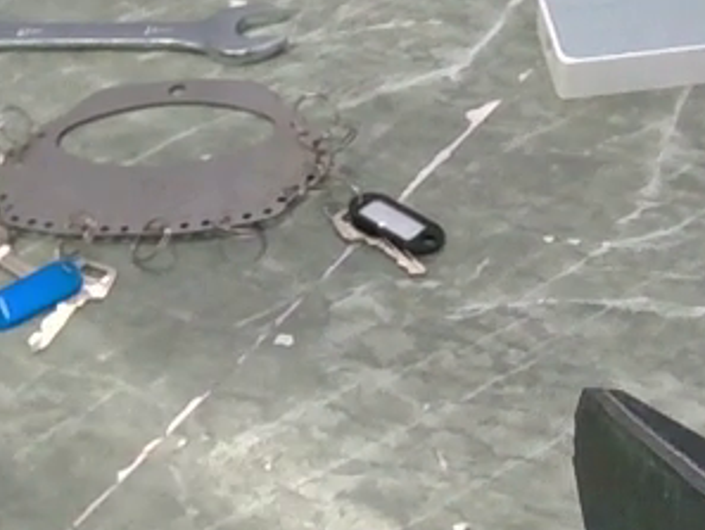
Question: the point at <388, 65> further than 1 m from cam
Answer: no

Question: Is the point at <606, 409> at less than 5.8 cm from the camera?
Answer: no

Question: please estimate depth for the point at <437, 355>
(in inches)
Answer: Roughly 16.1 in.

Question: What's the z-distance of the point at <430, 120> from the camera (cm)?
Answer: It's about 51.1 cm away.

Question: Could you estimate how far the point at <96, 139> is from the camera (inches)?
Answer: Close to 20.9 in.

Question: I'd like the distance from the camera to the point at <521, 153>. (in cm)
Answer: The depth is 48.8 cm.

